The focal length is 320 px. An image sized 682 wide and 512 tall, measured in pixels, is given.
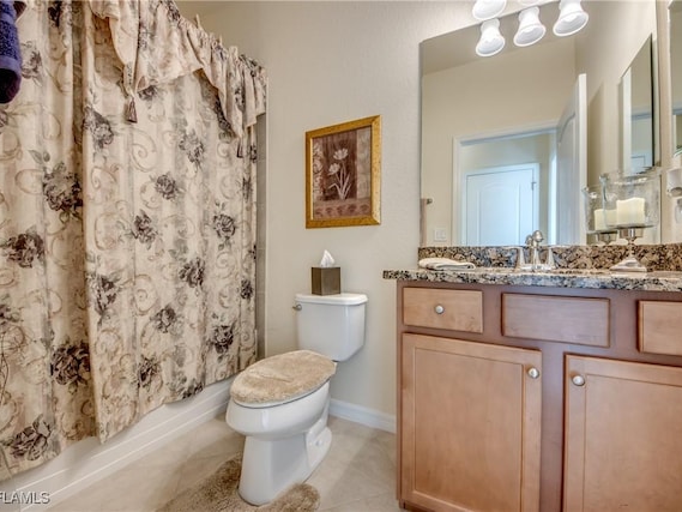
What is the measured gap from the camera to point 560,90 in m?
1.30

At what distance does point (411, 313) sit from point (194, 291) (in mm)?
1163

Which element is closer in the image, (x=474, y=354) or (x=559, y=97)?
(x=474, y=354)

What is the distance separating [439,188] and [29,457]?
1911 mm

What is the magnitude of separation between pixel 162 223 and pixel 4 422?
0.87 metres

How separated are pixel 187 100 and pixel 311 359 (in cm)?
141

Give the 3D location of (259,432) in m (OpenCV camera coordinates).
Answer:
(-0.28, 0.62, 1.12)

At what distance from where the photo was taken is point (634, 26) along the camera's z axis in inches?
45.4

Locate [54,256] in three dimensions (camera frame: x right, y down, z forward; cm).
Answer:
(-105, 0, 120)

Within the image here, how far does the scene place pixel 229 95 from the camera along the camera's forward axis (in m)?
1.76

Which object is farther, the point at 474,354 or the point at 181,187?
the point at 181,187

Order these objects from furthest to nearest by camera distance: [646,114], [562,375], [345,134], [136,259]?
[345,134] → [136,259] → [646,114] → [562,375]

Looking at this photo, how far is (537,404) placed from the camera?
860mm

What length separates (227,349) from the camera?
6.09ft

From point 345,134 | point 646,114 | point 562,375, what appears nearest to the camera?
point 562,375

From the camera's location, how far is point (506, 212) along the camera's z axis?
1.38 m

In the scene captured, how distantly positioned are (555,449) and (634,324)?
39 cm

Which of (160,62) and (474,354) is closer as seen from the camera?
(474,354)

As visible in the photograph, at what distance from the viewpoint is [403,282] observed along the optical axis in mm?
1067

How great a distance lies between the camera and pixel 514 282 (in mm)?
869

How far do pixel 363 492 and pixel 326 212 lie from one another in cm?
133

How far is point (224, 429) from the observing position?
1.72 meters

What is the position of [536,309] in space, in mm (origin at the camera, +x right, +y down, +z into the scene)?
(542, 149, 860)
